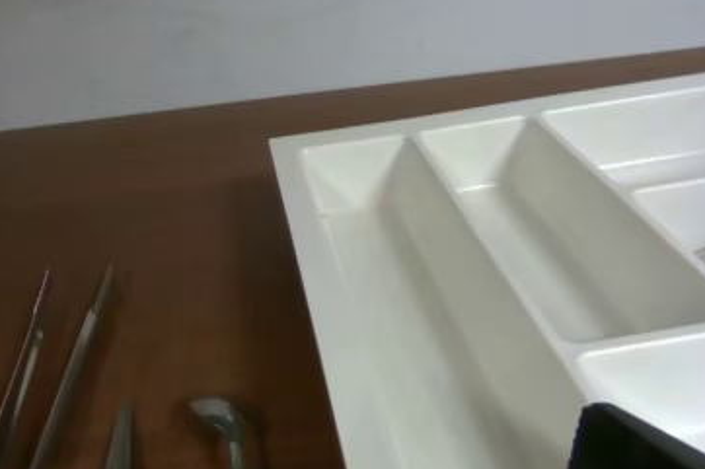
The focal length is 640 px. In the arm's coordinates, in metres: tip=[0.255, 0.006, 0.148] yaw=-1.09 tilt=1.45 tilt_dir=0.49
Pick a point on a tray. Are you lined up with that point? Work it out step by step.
Tray: at (491, 345)
Spot straight below the gripper: below the picture
Offset right in the picture ≈ 0.087 m
Offset up in the picture ≈ 0.161 m
Picture right, in the arm's axes = (cos(yaw), sin(yaw)) = (cos(-1.09), sin(-1.09)) = (0.462, -0.887)
Picture up, in the arm's axes = (-sin(yaw), cos(yaw)) = (0.887, 0.462)
Move = offset right × picture right + offset up × picture up = 0.087 × (0.462, -0.887) + 0.161 × (0.887, 0.462) = (0.183, -0.003) m
Target = tip + move = (0.255, 0.006) + (0.183, -0.003) = (0.438, 0.003) m
Distance to move = √(0.183² + (-0.003)²) = 0.183 m
Lined up (within 0.02 m)? 0.183 ≥ 0.02, so no
